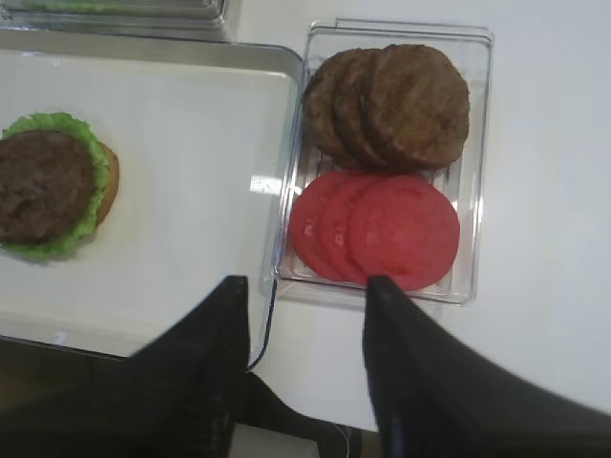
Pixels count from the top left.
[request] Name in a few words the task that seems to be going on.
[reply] Assembling a burger
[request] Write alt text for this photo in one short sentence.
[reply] A gripper hovers over a white table with a tray holding a partly built burger beside a clear container of patties and red slices.
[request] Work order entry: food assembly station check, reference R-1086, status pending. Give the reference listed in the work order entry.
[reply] The reference listed is R-1086.
[request] Along the viewing direction, how far away is the patty-and-tomato container @ <477, 172>?
[reply] 0.350 meters
[request] Is the spot at pixel <342, 70> nearer than 0.2 meters to the camera or not? Reply YES or NO.
[reply] NO
[request] depth of the spot at pixel <124, 24>
[reply] 0.392 meters
[request] depth check: the spot at pixel <574, 109> vs the spot at pixel <235, 375>, which is farther
[reply] the spot at pixel <574, 109>
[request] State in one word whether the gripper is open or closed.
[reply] Open
